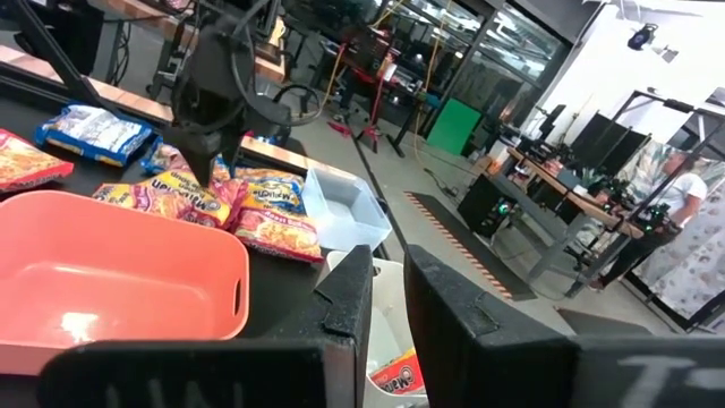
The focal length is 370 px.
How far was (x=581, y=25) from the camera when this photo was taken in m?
4.700

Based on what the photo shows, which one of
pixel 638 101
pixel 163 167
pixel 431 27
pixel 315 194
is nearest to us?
pixel 163 167

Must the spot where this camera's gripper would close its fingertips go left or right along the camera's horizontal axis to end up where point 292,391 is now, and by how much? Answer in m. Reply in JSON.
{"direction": "left", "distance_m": 0.017}

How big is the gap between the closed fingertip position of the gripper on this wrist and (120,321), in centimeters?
33.8

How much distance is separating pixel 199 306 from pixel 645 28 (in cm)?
558.1

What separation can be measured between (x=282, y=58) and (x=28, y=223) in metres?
1.610

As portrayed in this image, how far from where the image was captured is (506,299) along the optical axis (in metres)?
2.662

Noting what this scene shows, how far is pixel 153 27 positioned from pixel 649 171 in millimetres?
3755

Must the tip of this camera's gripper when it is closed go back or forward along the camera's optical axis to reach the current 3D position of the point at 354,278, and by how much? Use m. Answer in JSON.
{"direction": "back", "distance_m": 0.028}

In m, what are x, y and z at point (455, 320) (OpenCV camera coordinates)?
(0.018, 0.021, 0.067)

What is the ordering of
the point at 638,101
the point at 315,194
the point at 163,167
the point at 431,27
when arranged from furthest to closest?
the point at 431,27 → the point at 638,101 → the point at 315,194 → the point at 163,167

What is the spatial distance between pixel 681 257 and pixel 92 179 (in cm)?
478.5

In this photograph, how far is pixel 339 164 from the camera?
11.180ft

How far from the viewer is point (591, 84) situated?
4487 mm

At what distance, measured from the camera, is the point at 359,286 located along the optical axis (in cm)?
7.8

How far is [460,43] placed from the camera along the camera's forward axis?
4.588m

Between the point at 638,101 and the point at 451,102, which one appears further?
the point at 451,102

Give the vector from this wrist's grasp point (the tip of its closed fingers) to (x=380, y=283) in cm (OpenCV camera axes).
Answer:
(1.8, 9.4, 40.2)

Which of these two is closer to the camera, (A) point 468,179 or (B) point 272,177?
(B) point 272,177

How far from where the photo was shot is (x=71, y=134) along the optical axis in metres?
0.492

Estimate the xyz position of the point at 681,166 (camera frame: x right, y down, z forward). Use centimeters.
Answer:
(278.0, -31.4, 315.2)

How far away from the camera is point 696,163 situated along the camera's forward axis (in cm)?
332.4

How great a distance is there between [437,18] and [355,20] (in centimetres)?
109.1

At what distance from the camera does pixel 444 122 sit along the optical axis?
16.761 feet

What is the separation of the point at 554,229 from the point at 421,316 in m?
3.480

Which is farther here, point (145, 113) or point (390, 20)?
point (390, 20)

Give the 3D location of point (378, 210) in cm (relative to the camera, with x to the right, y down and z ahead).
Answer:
(3.7, 1.4, 69.6)
